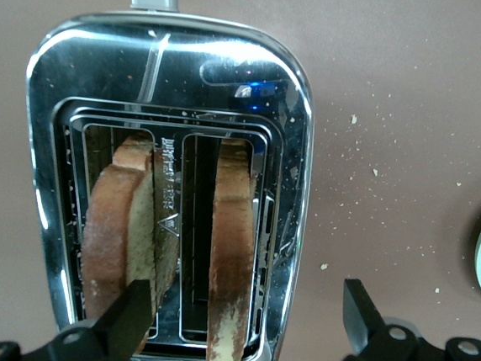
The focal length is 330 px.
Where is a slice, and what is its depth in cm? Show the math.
Pixel: (231, 247)
Edges: (211, 249), (252, 252)
Span in the image = √((252 - 211)² + (252 - 249)²) = 41 px
Actual span ≈ 1.8 cm
Depth = focal length × actual span / span in the image = 330 × 1.8 / 41 = 14.5 cm
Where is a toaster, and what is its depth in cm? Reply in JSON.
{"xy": [191, 81], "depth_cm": 15.6}
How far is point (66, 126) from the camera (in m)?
0.166
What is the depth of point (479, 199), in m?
0.375
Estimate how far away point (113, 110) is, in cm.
16.2
